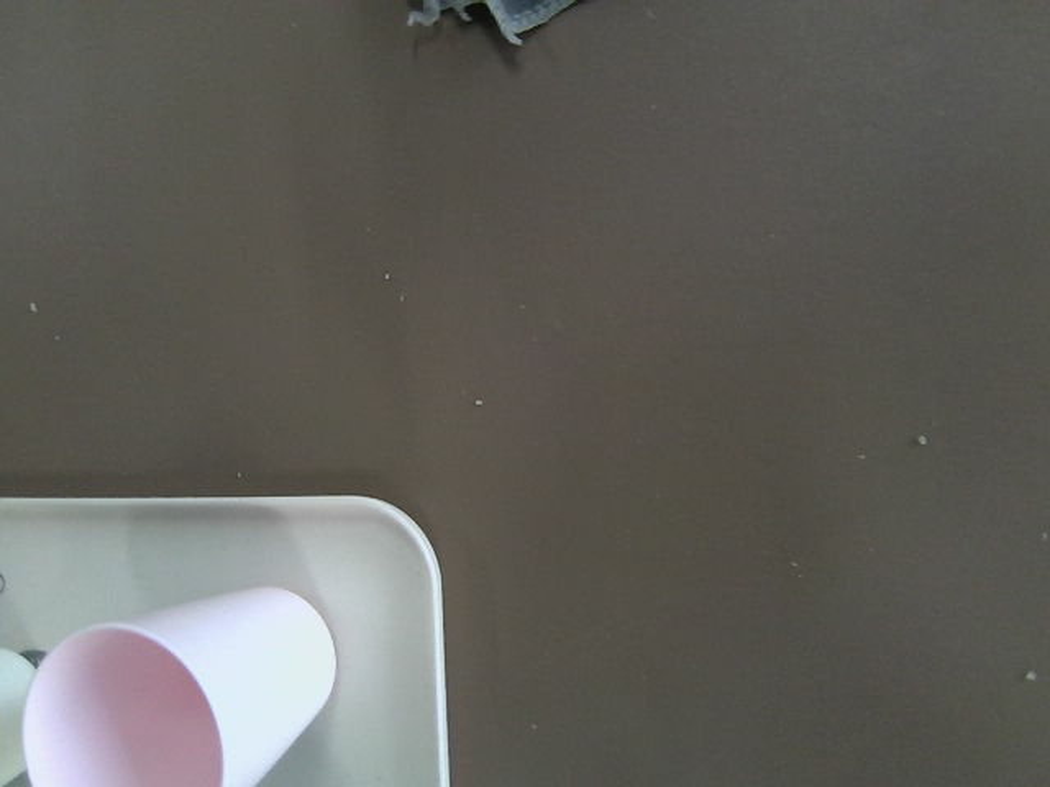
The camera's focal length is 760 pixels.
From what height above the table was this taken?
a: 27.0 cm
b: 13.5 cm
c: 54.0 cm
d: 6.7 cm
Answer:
a: 27.0 cm
